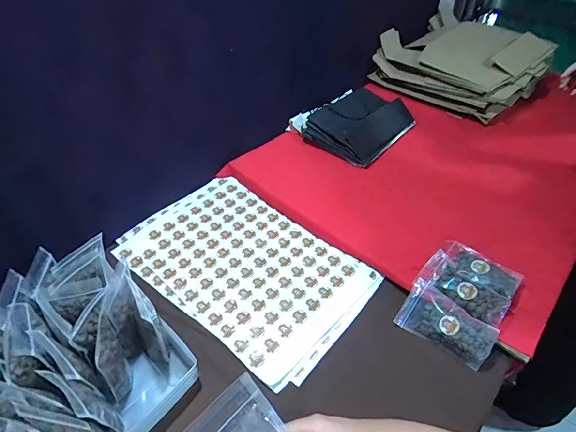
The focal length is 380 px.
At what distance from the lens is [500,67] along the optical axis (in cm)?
117.1

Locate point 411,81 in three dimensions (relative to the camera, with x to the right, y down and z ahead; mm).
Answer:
(421, -461, 1267)

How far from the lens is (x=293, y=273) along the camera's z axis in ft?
2.654

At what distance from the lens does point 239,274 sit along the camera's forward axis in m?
0.811

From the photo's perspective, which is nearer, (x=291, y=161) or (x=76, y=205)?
(x=76, y=205)

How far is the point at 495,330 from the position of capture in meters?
0.677

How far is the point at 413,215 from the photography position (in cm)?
95.1

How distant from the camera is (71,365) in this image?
1.759 feet

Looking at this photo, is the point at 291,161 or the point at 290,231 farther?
the point at 291,161

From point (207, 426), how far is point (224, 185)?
0.747 meters

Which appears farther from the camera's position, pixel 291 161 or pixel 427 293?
pixel 291 161

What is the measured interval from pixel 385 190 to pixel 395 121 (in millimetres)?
251

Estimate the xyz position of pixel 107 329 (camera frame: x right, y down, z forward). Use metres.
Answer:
(-0.278, 0.175, 0.587)

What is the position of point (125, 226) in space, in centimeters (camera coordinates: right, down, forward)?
(-41.5, 2.7, 96.9)

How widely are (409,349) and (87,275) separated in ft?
1.953

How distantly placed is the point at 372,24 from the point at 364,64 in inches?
5.01

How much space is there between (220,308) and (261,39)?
0.709 metres

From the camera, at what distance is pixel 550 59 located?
4.373ft

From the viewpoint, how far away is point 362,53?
127.9 centimetres

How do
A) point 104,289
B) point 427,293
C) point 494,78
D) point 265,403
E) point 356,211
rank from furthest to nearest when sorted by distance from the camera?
point 494,78 > point 356,211 > point 427,293 > point 104,289 > point 265,403

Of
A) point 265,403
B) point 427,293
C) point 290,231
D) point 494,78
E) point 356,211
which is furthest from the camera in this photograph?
point 494,78

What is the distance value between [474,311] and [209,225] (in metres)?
0.596

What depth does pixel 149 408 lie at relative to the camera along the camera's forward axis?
62.7 centimetres
